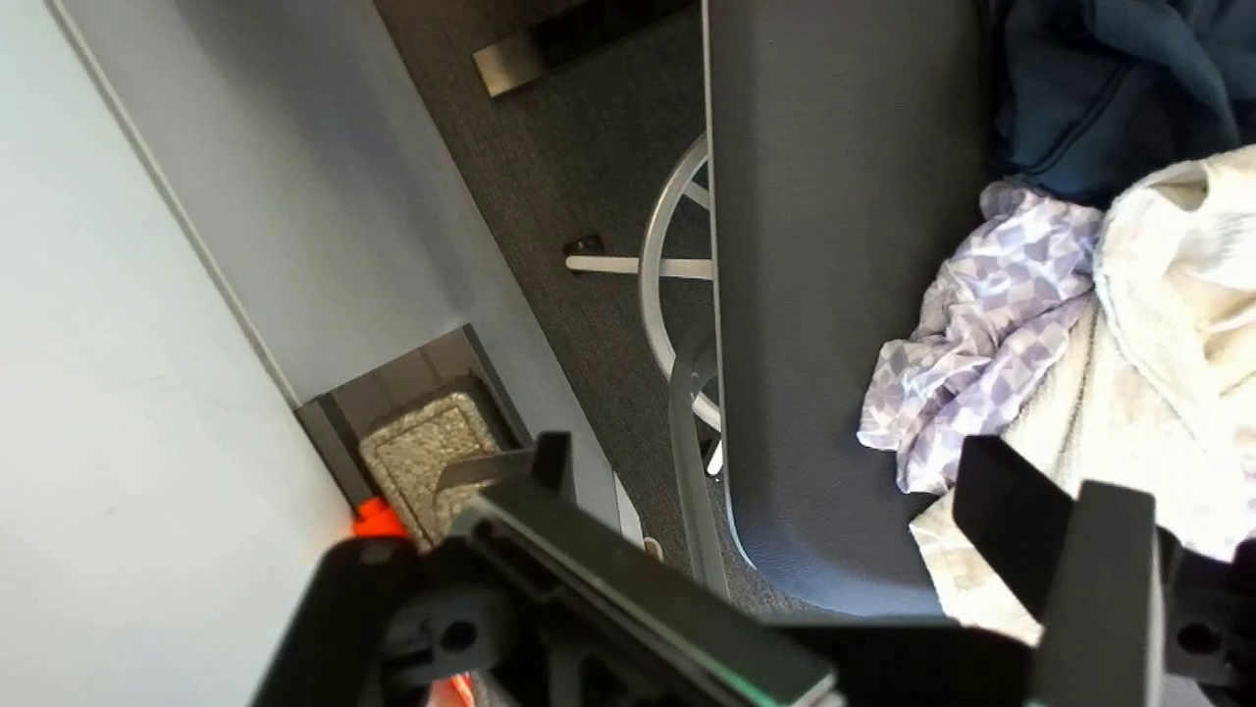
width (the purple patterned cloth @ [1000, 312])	0.08 m
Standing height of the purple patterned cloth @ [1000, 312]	0.04 m
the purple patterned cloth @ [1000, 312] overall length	0.19 m
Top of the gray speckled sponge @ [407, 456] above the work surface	0.19 m
